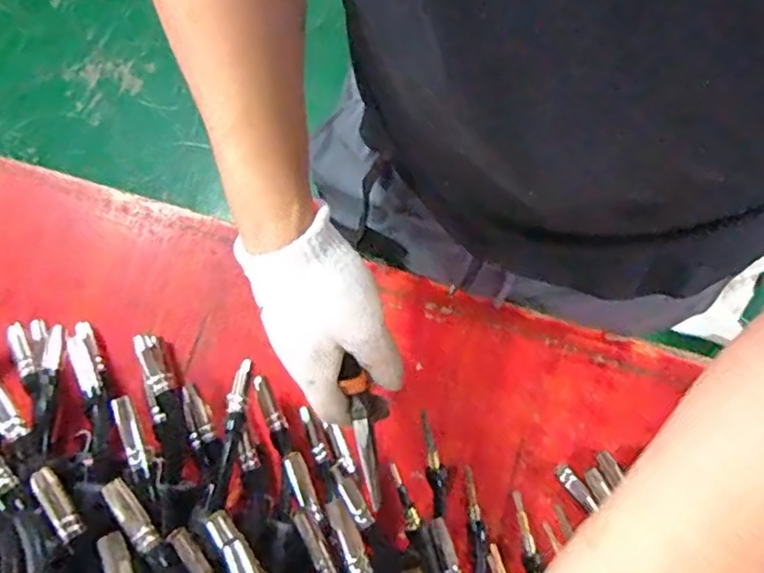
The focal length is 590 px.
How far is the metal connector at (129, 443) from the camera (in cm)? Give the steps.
Endpoints: (119, 396), (145, 479)
Physical size ≈ 6.4 cm
Size in the image = sqrt((145 - 119)^2 + (479 - 396)^2) = 87 px
Distance from the camera = focal length * physical size / size in the image = 590 * 6.4 / 87 = 43.4 cm
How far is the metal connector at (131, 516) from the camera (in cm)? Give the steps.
Endpoints: (109, 482), (152, 548)
Physical size ≈ 5.4 cm
Size in the image = sqrt((152 - 109)^2 + (548 - 482)^2) = 79 px
Distance from the camera = focal length * physical size / size in the image = 590 * 5.4 / 79 = 40.3 cm
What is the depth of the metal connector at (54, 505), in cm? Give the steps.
Endpoints: (37, 470), (76, 538)
Physical size ≈ 5.4 cm
Size in the image = sqrt((76 - 37)^2 + (538 - 470)^2) = 78 px
Distance from the camera = focal length * physical size / size in the image = 590 * 5.4 / 78 = 40.8 cm
